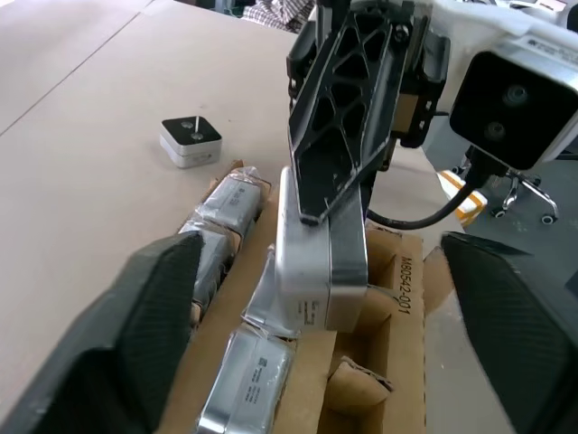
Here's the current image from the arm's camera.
Where along the depth axis is the spot at pixel column 361, row 25, counting from the camera, in inches? A rough figure will do.
about 5 in
What is the depth value of the spot at pixel column 461, row 289, in inches? A rough figure will do.
about 4 in
the depth at the spot at pixel column 21, row 209, in inches? A rough figure will do.
about 9 in
Find which of the spot at pixel column 243, row 302 and the spot at pixel column 155, row 208 lies farther from the camera.
the spot at pixel column 155, row 208
What's the z-distance of the spot at pixel column 249, row 268 from the camera, in inches? A rough figure will do.
about 7 in
How far into the scene is the spot at pixel column 320, row 209, counting from the camera, in inches? A rough figure will do.
about 4 in
How far is the spot at pixel column 320, row 209 to the spot at pixel column 21, row 209, in inches? A rough figure will do.
about 8 in
